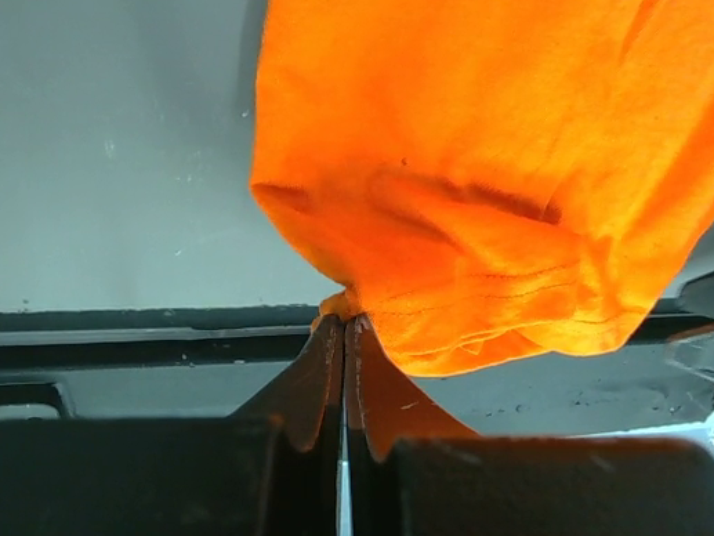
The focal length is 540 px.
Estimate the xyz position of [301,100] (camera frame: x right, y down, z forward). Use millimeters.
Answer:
(-15, -45, 144)

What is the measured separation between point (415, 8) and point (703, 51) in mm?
94

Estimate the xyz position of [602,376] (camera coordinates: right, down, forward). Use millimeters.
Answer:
(152, 67, 337)

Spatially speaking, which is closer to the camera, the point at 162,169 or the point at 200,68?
the point at 200,68

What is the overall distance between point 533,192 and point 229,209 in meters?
0.105

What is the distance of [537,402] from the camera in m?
0.344

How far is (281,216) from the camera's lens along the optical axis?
0.525ft

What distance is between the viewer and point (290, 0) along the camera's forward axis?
0.414ft

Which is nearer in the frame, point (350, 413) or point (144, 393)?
point (350, 413)

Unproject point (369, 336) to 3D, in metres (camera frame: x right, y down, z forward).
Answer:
(0.003, 0.015, 0.121)

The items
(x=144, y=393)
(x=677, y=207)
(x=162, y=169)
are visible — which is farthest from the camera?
(x=144, y=393)

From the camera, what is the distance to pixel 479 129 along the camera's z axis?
16.6cm

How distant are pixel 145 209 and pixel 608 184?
16.0 cm

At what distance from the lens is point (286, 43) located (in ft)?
0.437

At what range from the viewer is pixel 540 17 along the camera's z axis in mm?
142

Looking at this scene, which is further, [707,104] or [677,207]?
[677,207]

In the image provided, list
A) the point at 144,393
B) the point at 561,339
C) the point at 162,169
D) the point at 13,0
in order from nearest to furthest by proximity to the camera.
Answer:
the point at 13,0 → the point at 162,169 → the point at 561,339 → the point at 144,393

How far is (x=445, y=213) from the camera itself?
17.5cm

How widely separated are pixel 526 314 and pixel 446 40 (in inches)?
3.96

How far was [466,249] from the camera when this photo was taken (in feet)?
0.587

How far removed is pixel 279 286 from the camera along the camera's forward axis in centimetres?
21.6

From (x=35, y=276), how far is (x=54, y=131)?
0.211 feet
